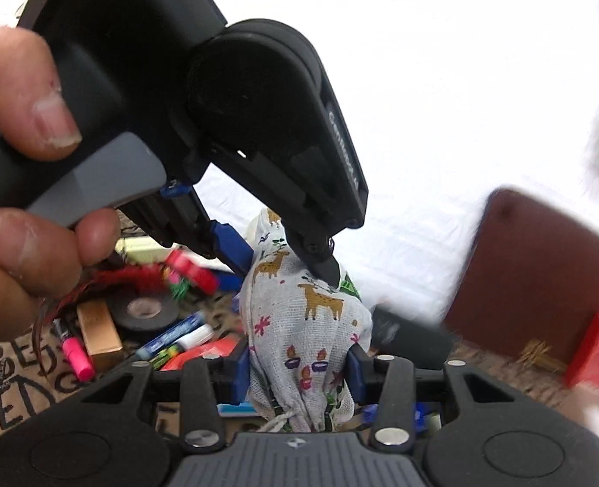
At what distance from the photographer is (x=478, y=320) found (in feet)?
1.395

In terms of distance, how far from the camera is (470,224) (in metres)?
0.427

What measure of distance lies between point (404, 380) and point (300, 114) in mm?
75

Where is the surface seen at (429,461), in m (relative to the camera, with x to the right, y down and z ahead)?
(0.023, 0.038, 0.044)

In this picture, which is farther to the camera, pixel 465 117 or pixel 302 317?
pixel 465 117

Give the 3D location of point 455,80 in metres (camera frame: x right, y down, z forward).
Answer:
(0.230, -0.247, 0.396)

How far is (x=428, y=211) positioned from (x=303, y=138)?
41.4 cm

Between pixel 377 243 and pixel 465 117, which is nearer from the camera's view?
pixel 465 117

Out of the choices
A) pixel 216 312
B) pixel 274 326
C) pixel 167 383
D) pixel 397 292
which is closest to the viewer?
pixel 167 383

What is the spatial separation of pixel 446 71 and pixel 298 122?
0.451 metres

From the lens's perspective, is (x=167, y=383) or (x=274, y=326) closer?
(x=167, y=383)

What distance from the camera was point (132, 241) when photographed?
0.379 m

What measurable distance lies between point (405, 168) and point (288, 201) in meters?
0.398

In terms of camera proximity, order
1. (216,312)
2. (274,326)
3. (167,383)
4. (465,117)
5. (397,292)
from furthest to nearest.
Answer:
(397,292) → (465,117) → (216,312) → (274,326) → (167,383)

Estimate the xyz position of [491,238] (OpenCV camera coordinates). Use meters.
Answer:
(0.275, -0.013, 0.404)

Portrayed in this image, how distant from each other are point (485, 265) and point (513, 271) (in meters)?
0.046

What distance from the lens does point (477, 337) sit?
16.86 inches

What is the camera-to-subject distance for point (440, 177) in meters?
0.435

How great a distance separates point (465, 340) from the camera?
17.07 inches

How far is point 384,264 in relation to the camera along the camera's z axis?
1.612ft

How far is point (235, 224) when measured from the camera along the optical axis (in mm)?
584

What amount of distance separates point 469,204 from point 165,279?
41.6cm

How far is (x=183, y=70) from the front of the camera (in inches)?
2.61
